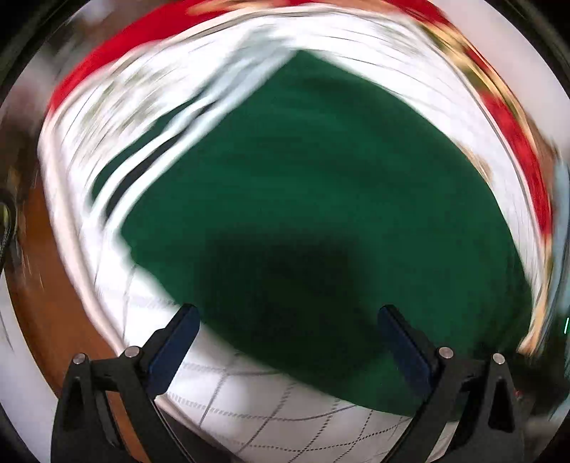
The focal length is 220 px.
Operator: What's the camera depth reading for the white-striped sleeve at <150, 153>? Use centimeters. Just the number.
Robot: 17.6
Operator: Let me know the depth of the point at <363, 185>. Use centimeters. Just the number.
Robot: 16.7
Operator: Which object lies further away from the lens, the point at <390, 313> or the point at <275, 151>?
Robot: point at <275, 151>
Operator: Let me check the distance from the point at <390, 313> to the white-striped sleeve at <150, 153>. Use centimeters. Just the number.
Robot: 23.7
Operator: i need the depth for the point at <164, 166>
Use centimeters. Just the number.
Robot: 17.2
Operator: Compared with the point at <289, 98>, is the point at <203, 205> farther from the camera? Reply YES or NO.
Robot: NO
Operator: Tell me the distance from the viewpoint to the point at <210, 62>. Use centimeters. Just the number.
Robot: 20.0
